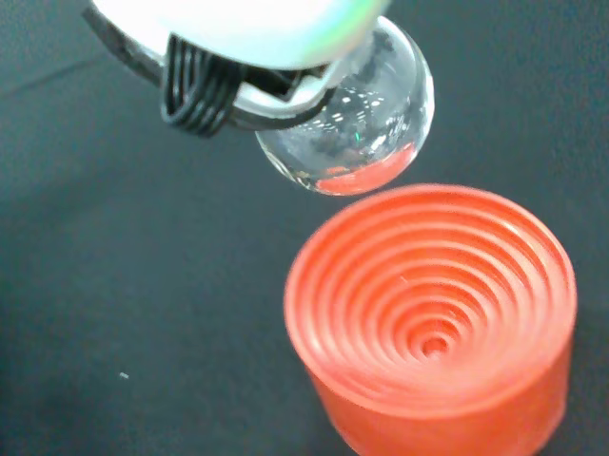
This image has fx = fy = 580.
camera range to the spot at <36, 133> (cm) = 40.9
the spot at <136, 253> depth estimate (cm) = 31.2
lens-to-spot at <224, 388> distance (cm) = 24.7
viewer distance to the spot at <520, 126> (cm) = 31.8
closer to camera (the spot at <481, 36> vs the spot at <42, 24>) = spot at <481, 36>
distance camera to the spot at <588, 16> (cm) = 37.3
